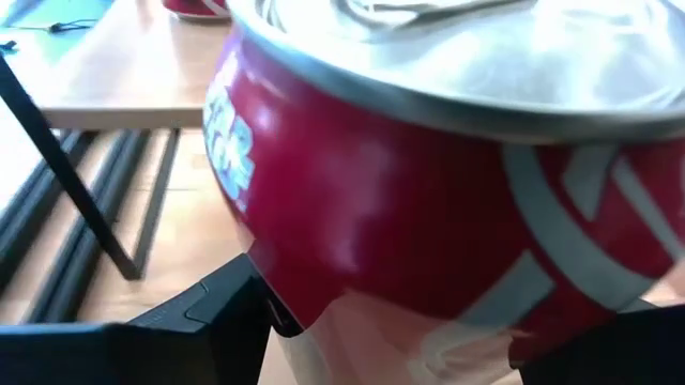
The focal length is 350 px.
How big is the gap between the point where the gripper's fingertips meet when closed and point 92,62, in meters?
0.193

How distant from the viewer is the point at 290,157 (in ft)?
0.204

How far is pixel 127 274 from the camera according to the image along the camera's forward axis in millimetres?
258

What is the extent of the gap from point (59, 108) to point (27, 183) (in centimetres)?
19.5

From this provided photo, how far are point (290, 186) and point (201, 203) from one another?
11.30 inches

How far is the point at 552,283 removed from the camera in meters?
0.057

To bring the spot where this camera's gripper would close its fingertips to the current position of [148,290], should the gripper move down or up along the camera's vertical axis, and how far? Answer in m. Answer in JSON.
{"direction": "down", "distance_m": 0.052}

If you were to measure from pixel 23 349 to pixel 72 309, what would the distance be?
258 millimetres

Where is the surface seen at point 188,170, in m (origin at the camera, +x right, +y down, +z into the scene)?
(-0.157, -0.025, 0.348)

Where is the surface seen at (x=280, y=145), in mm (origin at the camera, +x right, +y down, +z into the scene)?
(-12, -9, 63)

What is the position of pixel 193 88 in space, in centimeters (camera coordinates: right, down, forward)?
(-7.8, -5.5, 17.8)

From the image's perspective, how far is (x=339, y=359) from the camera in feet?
0.236

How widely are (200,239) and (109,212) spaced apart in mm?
79

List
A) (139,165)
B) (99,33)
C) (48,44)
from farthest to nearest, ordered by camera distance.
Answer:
(48,44) > (139,165) > (99,33)

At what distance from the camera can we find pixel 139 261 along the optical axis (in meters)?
0.271

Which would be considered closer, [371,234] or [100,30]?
[371,234]

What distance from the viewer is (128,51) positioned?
0.659ft

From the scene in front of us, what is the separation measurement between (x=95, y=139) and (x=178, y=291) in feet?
0.693

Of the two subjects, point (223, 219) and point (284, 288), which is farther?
point (223, 219)

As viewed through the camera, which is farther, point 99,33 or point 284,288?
point 99,33

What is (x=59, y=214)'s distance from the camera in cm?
28.5

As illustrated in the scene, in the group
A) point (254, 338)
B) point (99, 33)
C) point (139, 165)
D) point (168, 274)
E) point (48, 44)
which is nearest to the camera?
point (254, 338)

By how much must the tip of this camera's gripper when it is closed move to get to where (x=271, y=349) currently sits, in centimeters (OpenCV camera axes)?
(-6.0, 8.6, 12.6)

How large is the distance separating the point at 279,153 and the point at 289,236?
0.015m

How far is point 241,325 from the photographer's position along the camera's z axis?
74mm

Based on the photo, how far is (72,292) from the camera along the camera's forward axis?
23.9 cm

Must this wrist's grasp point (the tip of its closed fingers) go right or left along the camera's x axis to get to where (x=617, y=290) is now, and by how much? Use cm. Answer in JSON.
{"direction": "right", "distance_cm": 3.6}
